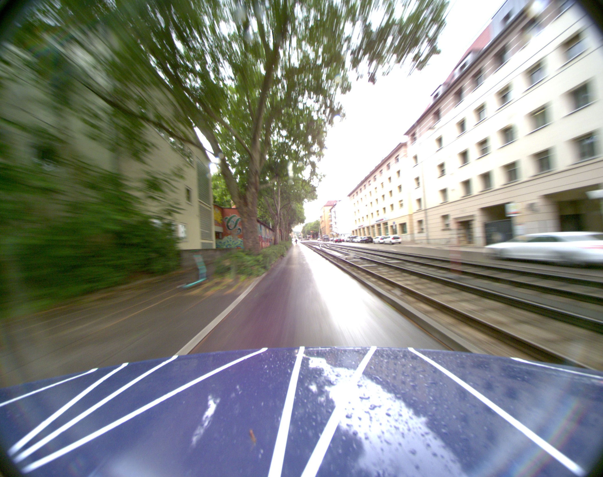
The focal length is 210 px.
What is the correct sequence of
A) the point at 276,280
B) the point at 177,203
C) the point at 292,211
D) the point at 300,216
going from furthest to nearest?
the point at 300,216, the point at 292,211, the point at 177,203, the point at 276,280

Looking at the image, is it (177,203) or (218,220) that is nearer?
(177,203)

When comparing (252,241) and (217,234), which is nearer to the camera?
(252,241)

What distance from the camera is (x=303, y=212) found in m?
66.6

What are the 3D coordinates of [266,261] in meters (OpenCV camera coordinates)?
(-1.72, 0.97, 10.04)

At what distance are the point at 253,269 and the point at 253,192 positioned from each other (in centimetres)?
389

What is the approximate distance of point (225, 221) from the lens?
2493 cm

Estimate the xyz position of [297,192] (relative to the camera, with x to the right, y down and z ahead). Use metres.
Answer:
(-0.86, -8.18, 35.79)

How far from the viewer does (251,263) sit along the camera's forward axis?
956 centimetres

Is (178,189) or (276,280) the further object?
(178,189)

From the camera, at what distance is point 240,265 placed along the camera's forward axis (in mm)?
8565

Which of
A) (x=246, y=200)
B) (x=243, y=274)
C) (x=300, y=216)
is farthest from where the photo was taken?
(x=300, y=216)

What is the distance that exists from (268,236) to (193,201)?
94.3 ft

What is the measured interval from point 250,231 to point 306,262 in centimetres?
581

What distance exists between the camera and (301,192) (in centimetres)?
3652

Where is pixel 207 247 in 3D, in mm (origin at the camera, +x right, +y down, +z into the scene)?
(-8578, 544, 18999)

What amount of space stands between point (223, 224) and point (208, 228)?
5.42 m

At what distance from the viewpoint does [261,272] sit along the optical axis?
9134 mm

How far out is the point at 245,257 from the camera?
399 inches

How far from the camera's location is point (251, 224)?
34.6 ft

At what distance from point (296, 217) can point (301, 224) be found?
11.4m

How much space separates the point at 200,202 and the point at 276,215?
401 inches

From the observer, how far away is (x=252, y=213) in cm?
1048
